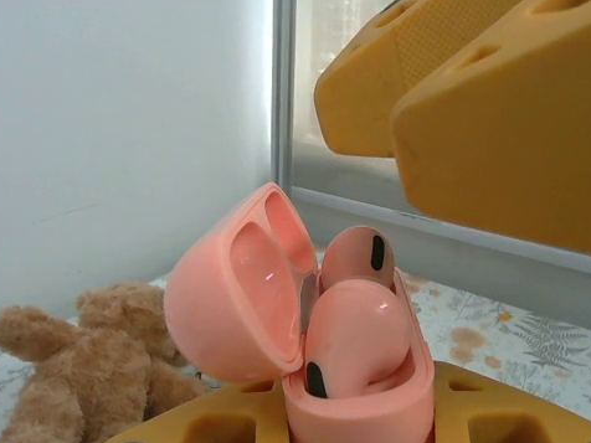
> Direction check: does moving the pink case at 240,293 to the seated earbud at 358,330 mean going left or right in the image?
right
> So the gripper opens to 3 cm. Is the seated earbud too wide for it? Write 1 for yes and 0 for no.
0
